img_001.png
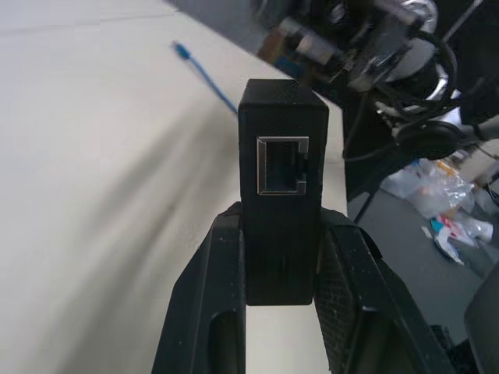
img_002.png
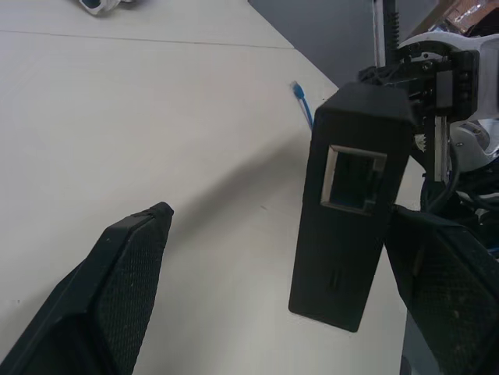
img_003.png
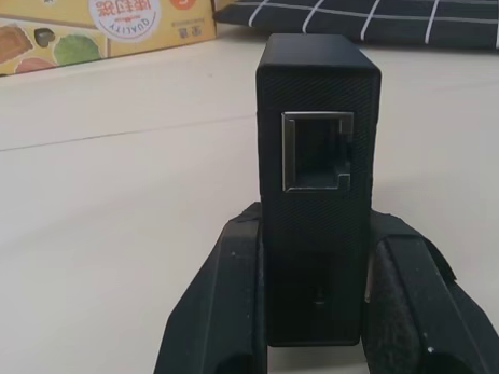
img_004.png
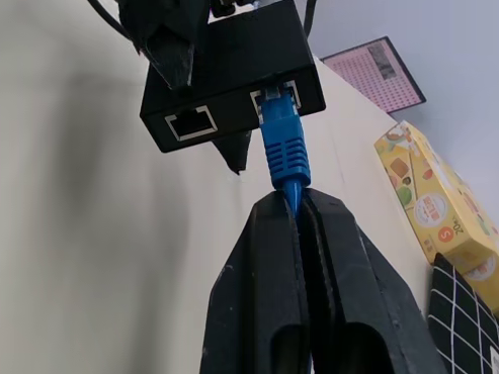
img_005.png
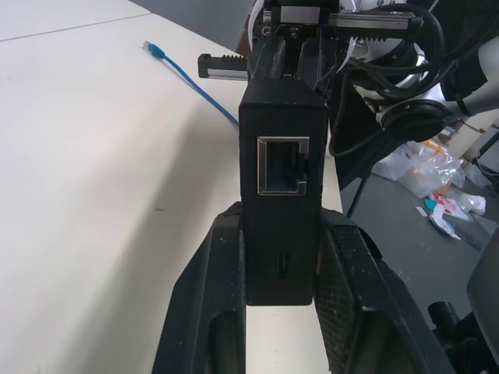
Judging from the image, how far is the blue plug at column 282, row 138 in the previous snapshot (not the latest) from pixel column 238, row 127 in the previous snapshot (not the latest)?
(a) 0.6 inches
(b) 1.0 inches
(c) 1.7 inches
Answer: c
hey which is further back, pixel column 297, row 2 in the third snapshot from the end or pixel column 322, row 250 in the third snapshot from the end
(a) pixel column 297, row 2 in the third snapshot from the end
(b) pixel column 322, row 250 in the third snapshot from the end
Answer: a
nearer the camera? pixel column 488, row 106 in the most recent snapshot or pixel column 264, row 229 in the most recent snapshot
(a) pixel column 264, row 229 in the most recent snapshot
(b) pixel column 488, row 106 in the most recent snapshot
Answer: a
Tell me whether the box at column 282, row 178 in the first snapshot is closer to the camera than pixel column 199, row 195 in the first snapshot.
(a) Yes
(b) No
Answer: a
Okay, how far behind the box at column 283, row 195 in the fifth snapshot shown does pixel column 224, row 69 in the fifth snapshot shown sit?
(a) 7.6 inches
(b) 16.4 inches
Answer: a
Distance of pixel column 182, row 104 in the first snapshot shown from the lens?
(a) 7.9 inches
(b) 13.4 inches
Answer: b
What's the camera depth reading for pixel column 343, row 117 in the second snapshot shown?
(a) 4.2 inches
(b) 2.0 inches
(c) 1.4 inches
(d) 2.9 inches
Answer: d
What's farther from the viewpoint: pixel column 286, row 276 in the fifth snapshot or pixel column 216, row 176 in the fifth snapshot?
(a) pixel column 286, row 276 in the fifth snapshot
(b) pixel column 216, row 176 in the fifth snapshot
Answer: b
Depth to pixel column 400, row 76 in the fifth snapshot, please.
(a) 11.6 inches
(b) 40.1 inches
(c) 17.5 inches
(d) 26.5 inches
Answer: a
